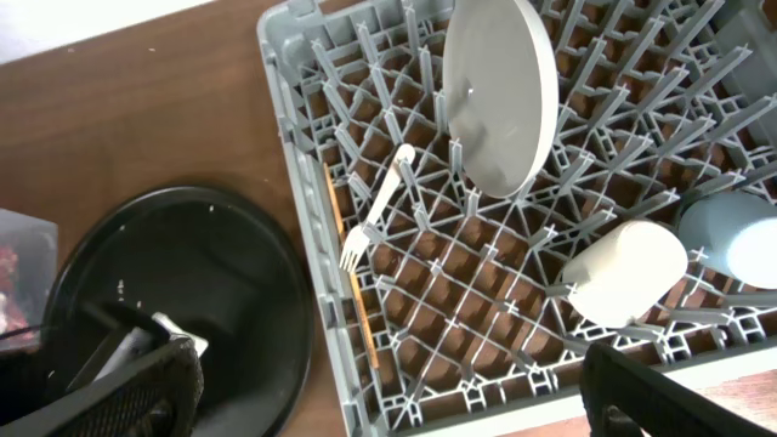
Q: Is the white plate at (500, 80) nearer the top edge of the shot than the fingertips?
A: Yes.
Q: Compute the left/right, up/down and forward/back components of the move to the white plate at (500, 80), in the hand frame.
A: Right: 0.099m, then up: 0.038m, then forward: 0.291m.
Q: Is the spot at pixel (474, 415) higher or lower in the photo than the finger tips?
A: Lower.
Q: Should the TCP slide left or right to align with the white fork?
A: Left.
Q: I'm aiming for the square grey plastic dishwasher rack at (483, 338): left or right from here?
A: Right.
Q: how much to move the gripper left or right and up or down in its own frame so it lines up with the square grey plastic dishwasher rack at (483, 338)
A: Right: 0.099m, then down: 0.207m.
